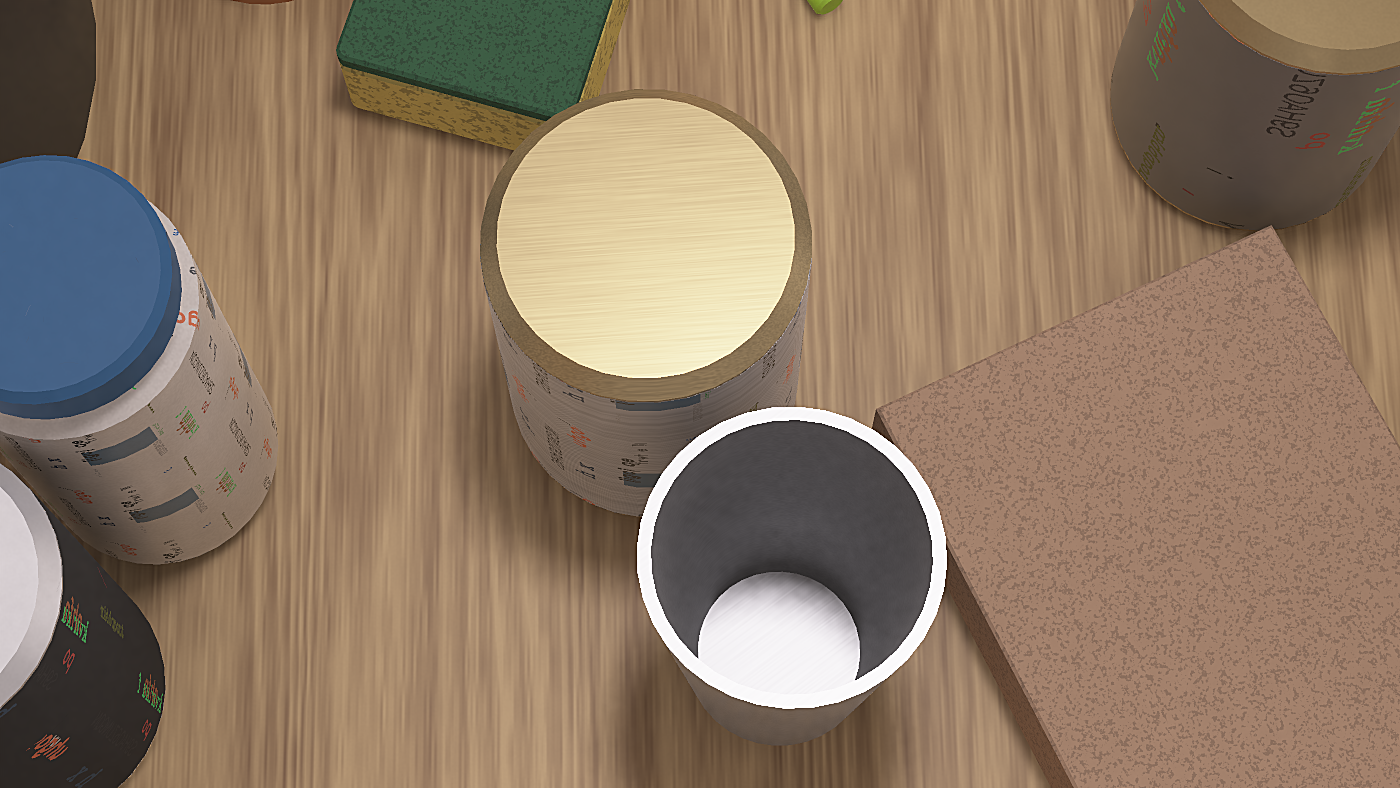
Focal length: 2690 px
the can at pixel (643, 285) z-depth ... 23.3 inches
the jar at pixel (122, 370) vs point (319, 643) nearer camera ... the jar at pixel (122, 370)
farther target (point (145, 366), the cup at pixel (790, 568)) ... the cup at pixel (790, 568)
point (1285, 266) z distance from camera ... 26.8 inches
point (91, 640) observed depth ... 23.3 inches
distance camera to point (181, 621) ... 26.9 inches
straight-line distance the can at pixel (643, 285) to the jar at pixel (122, 370) ... 4.5 inches
